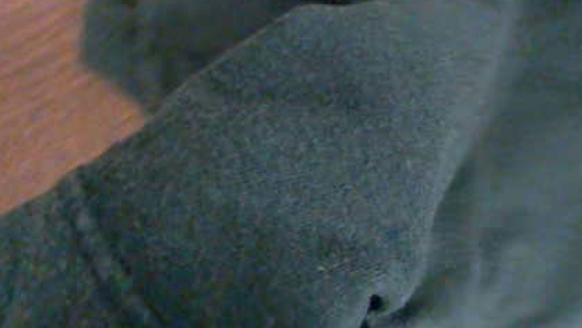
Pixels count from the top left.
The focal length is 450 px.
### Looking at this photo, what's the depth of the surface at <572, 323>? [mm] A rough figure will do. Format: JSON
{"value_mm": 193}

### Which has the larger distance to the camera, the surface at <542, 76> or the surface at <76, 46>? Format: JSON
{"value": "surface at <76, 46>"}

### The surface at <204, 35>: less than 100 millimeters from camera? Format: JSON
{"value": false}

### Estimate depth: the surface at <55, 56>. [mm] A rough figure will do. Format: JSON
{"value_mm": 219}

